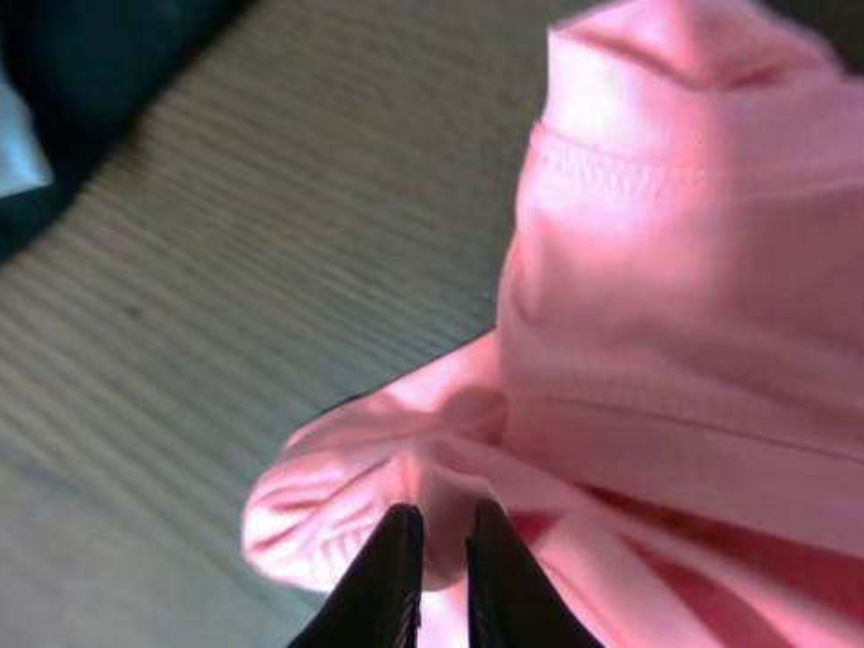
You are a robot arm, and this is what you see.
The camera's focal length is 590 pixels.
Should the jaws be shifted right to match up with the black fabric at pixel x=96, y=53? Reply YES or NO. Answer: NO
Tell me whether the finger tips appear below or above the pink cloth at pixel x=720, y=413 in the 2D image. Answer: below
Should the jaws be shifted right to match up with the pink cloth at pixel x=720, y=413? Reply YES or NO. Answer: YES
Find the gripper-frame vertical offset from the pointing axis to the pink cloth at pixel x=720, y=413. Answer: 1.2 cm up
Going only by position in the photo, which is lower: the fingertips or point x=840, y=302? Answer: the fingertips
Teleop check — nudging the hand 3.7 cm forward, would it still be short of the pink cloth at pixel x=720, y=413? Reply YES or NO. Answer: NO
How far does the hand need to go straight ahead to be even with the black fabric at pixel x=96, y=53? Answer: 6.7 cm
